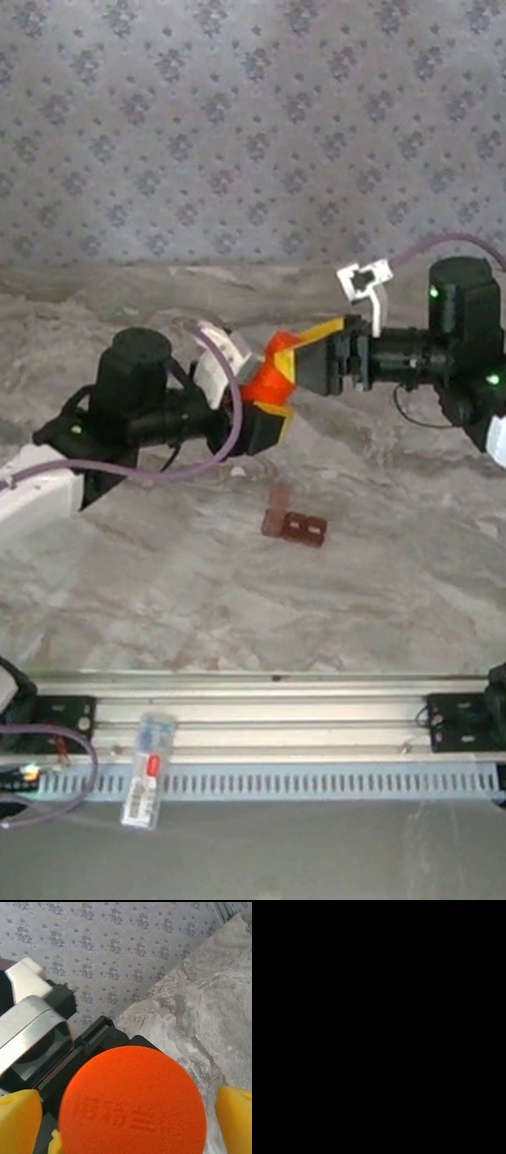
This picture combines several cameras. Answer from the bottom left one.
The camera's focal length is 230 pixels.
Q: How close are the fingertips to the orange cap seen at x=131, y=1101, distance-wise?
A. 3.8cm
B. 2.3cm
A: B
